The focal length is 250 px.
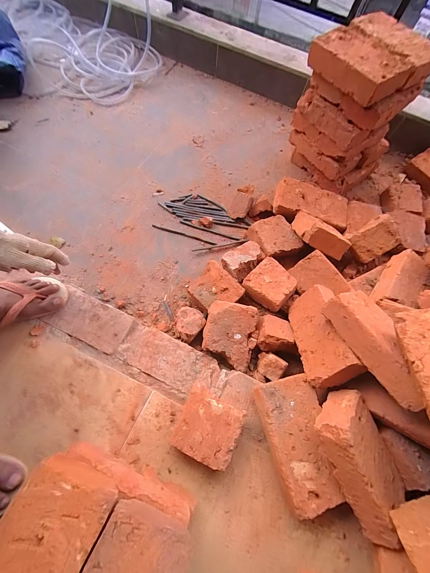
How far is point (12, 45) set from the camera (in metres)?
0.702

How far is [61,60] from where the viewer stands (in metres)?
0.790

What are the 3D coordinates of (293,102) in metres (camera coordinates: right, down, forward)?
(0.274, -0.641, 0.859)

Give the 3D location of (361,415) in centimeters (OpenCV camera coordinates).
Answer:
(23.7, 20.8, 39.9)

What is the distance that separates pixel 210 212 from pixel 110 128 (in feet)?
1.364

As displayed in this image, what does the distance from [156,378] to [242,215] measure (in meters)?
0.471

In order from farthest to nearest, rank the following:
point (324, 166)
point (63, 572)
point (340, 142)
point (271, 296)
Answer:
point (324, 166)
point (340, 142)
point (271, 296)
point (63, 572)

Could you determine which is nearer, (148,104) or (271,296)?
(271,296)

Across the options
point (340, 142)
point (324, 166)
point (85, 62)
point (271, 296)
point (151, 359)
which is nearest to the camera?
point (151, 359)

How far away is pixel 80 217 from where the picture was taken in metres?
0.657

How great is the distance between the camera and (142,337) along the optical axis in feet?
1.706

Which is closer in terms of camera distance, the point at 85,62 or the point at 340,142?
the point at 340,142

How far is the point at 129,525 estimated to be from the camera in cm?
28.5

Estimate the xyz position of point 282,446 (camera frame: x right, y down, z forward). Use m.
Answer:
(0.113, 0.268, 0.414)

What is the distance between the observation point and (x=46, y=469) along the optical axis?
0.973 feet

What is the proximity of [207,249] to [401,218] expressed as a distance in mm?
542

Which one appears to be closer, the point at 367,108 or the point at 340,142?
the point at 367,108

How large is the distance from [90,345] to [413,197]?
941 millimetres

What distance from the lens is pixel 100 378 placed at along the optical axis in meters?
0.478

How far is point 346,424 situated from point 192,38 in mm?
1107

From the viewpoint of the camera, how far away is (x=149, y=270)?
63.0 centimetres

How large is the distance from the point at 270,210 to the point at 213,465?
60.5 centimetres

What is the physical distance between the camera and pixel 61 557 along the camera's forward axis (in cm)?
26.7
